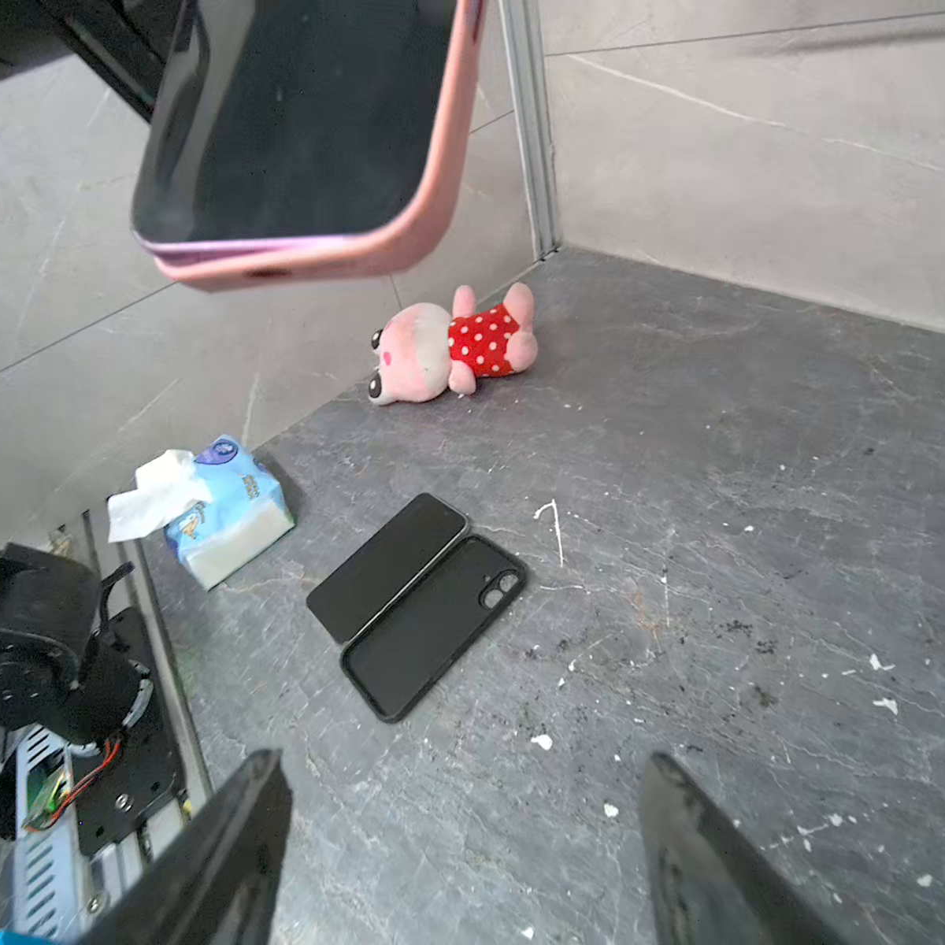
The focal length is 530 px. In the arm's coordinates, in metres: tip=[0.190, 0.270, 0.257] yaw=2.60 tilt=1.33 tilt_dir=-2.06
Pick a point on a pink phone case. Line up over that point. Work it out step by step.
Pink phone case: at (380, 250)
Where the gripper would land: below the picture
Gap right in the picture ≈ -0.001 m
Gap up in the picture ≈ 0.058 m
Picture right, in the arm's axes = (cos(yaw), sin(yaw)) = (cos(2.60), sin(2.60)) = (-0.857, 0.516)
Picture up, in the arm's axes = (-sin(yaw), cos(yaw)) = (-0.516, -0.857)
Move = gap right × picture right + gap up × picture up = -0.001 × (-0.857, 0.516) + 0.058 × (-0.516, -0.857) = (-0.029, -0.050) m
Goal = tip + move = (0.190, 0.270) + (-0.029, -0.050) = (0.161, 0.220) m
Distance to move = √((-0.029)² + (-0.050)²) = 0.058 m
Lined up before the move (within 0.02 m)? 0.058 ≥ 0.02, so no
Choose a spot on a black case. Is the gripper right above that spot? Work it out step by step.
Black case: at (412, 644)
Where the gripper would land: below the picture
Gap right in the picture ≈ -0.101 m
Gap up in the picture ≈ 0.187 m
Picture right, in the arm's axes = (cos(yaw), sin(yaw)) = (cos(2.60), sin(2.60)) = (-0.857, 0.516)
Picture up, in the arm's axes = (-sin(yaw), cos(yaw)) = (-0.516, -0.857)
Move = gap right × picture right + gap up × picture up = -0.101 × (-0.857, 0.516) + 0.187 × (-0.516, -0.857) = (-0.010, -0.212) m
Goal = tip + move = (0.190, 0.270) + (-0.010, -0.212) = (0.180, 0.058) m
Distance to move = √((-0.010)² + (-0.212)²) = 0.212 m
Lined up (within 0.02 m)? 0.212 ≥ 0.02, so no
